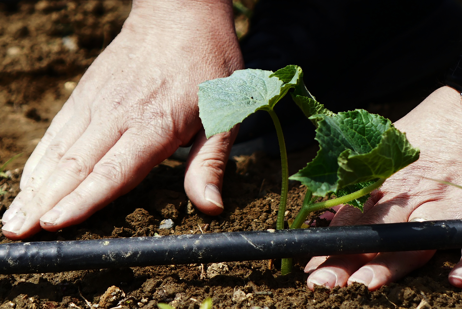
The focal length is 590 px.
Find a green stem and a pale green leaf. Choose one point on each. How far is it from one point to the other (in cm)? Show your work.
Green stem: at (283, 187), depth ≈ 41.1 cm
Pale green leaf: at (240, 96), depth ≈ 39.5 cm
Difference across the image ≈ 6.9 cm
Depth difference = 41.1 - 39.5 = 1.6 cm
Distance = √(difference across the image² + depth difference²) = √(6.9² + 1.6²) = 7.1 cm
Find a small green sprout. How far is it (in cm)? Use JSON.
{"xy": [336, 137], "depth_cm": 36.1}
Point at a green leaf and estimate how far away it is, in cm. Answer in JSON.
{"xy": [355, 152], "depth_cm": 36.6}
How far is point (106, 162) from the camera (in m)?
0.481
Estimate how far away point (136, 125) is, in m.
0.500
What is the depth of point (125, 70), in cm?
53.6
